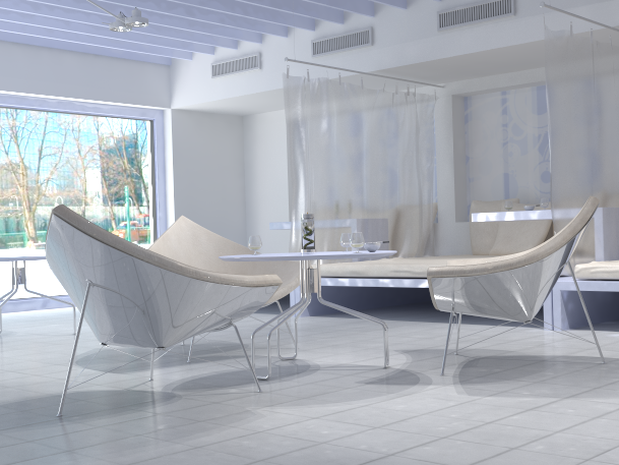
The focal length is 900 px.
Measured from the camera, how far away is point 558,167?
216 inches

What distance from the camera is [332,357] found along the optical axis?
4.54 m

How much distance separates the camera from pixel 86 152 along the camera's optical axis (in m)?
10.9

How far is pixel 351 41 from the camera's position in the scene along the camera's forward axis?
7799mm

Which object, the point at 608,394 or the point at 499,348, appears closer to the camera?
the point at 608,394

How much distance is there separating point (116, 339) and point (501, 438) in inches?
63.2

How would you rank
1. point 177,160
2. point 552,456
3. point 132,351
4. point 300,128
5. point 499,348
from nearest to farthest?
1. point 552,456
2. point 499,348
3. point 132,351
4. point 300,128
5. point 177,160

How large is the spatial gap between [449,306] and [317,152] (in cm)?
341

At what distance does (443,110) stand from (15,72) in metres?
3.93

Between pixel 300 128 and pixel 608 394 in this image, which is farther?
pixel 300 128

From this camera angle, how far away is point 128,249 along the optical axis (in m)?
3.24

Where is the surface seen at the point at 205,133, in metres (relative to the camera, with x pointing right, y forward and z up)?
(-1.13, 9.94, 1.08)

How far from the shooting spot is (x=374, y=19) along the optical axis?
7.63 m

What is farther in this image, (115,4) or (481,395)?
(115,4)

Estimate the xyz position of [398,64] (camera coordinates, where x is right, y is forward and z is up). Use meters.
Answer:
(0.74, 7.46, 1.39)

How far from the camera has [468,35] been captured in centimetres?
697

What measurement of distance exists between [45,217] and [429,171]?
4.74m

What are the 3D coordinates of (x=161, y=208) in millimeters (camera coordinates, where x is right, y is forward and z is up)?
(-1563, 9660, 257)

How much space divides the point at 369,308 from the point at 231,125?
358 centimetres

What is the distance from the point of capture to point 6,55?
833 cm

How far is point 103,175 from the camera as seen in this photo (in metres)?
11.1

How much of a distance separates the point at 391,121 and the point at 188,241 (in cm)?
308

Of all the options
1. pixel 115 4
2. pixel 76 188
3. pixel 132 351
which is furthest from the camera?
pixel 76 188
